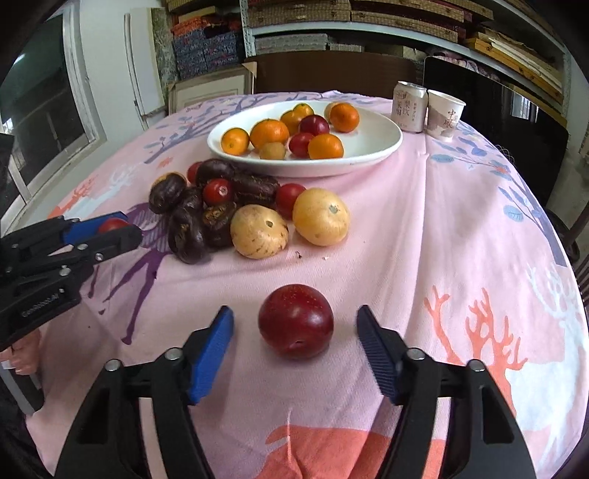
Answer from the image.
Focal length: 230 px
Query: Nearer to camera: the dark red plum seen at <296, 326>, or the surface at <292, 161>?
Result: The nearer one is the dark red plum seen at <296, 326>.
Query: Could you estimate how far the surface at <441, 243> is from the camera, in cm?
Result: I'd estimate 15.9 centimetres.
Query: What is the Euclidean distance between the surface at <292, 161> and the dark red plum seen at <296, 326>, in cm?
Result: Estimated: 14.0 centimetres.
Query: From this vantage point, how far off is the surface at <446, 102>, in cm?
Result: It's roughly 24.8 centimetres from the lens.
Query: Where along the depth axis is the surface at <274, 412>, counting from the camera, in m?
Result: Close to 0.095 metres.
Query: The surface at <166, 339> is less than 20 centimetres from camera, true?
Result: yep
